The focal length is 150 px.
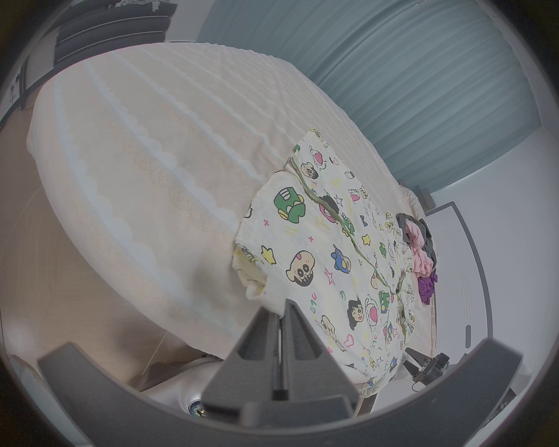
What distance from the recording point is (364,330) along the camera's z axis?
0.634 ft

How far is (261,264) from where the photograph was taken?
0.443 feet

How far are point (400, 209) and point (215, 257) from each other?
98.7 centimetres

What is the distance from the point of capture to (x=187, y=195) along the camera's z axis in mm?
130

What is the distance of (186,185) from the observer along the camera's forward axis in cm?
13.3

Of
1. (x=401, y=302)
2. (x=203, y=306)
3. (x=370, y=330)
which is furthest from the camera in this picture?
(x=401, y=302)

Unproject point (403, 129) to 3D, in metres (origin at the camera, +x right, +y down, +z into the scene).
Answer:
(1.195, -0.898, 1.028)

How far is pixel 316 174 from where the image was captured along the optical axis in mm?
274

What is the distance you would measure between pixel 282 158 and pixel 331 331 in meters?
0.262

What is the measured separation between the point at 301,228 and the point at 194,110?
231 mm

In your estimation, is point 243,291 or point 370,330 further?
point 370,330

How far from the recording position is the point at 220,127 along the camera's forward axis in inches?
7.44

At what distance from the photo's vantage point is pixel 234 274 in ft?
0.424

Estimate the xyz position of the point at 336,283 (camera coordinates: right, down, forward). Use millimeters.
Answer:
(79, 82, 192)

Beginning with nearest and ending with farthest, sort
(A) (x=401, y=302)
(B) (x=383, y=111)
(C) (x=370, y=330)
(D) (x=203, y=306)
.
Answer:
1. (D) (x=203, y=306)
2. (C) (x=370, y=330)
3. (A) (x=401, y=302)
4. (B) (x=383, y=111)

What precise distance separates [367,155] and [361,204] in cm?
54.4

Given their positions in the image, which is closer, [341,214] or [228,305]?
[228,305]

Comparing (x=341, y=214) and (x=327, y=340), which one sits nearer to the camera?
(x=327, y=340)

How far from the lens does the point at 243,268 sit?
128mm

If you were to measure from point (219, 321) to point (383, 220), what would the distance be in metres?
0.490

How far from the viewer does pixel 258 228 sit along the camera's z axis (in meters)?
0.157

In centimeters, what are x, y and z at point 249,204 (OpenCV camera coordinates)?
(-3.3, -2.2, 16.9)

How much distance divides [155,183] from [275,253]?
0.456 feet
